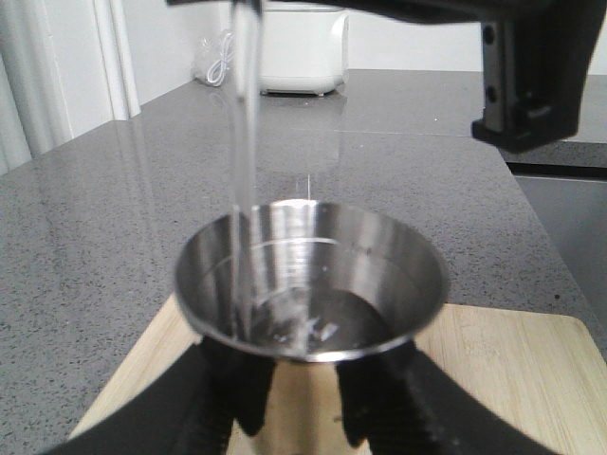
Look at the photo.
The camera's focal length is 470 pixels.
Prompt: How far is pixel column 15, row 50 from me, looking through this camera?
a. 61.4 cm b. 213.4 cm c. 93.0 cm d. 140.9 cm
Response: a

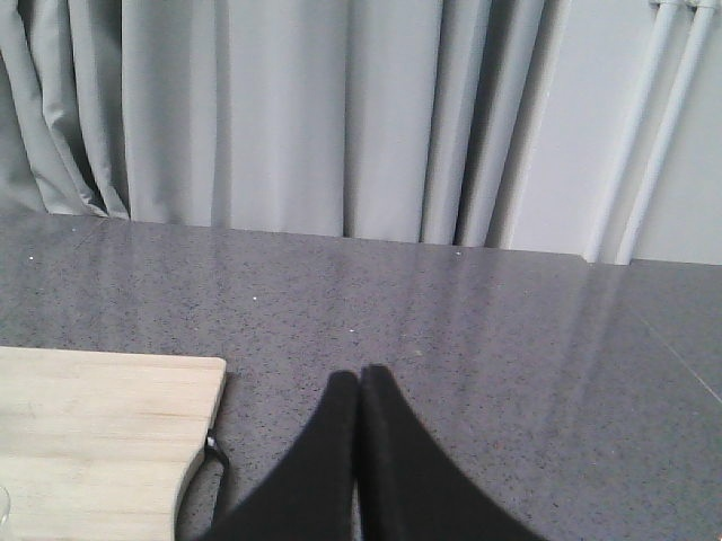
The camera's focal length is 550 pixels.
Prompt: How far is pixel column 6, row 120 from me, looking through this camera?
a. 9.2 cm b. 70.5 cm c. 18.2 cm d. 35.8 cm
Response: b

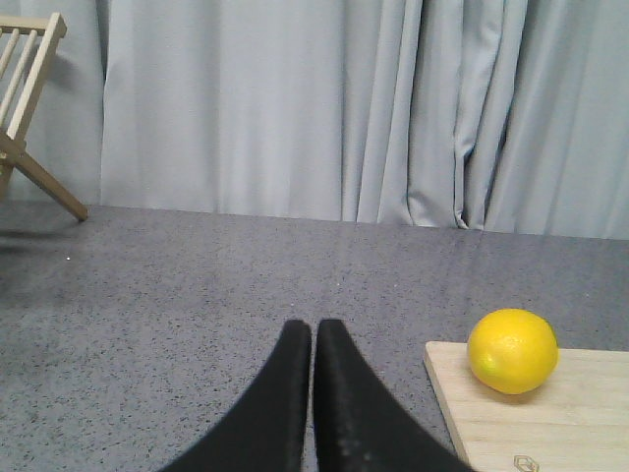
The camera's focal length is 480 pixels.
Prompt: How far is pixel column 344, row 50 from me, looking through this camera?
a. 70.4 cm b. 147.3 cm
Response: a

